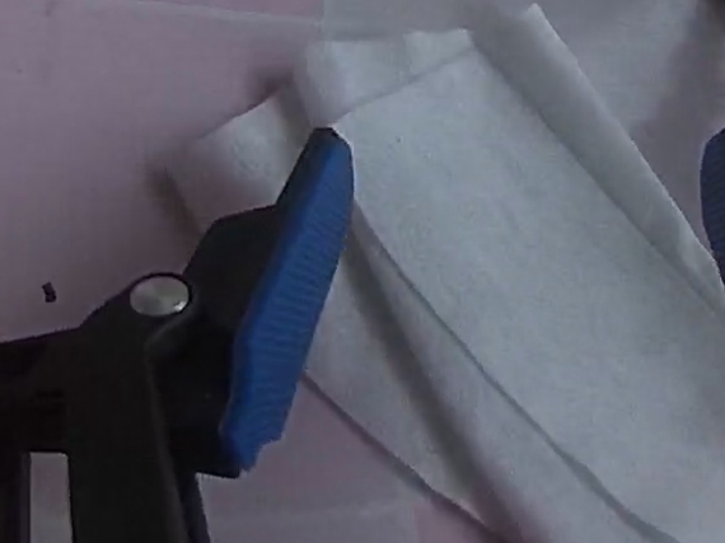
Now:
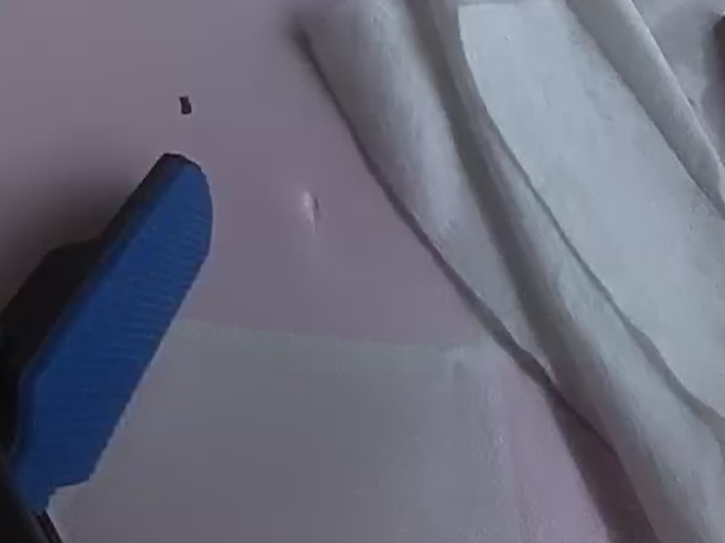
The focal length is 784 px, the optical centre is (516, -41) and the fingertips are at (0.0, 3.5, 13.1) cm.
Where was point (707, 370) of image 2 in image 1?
[657, 470]
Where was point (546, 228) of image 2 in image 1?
[455, 359]
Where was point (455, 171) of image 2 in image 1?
[348, 307]
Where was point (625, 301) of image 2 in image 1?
[554, 422]
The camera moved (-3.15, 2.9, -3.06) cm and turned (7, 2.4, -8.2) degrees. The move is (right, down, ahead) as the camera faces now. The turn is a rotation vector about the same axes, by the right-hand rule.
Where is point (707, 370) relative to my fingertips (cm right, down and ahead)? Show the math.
Same point in image 1: (657, 470)
Lens distortion: too large to triangulate
Estimated depth ≈ 14.4 cm
Right of the camera ≈ 4.0 cm
Down from the camera ≈ 8.6 cm
From the fingertips = (right, down, depth) - fingertips = (4.0, 8.6, 14.4) - (0.0, 3.5, 13.1) = (4.0, 5.1, 1.3) cm
Between the fingers? no
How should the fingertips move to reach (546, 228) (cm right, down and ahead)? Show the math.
Same point in image 1: (455, 359)
Lens distortion: too large to triangulate
Estimated depth ≈ 14.7 cm
Right of the camera ≈ 0.6 cm
Down from the camera ≈ 5.3 cm
From the fingertips = (right, down, depth) - fingertips = (0.6, 5.3, 14.7) - (0.0, 3.5, 13.1) = (0.6, 1.8, 1.6) cm
Between the fingers? no
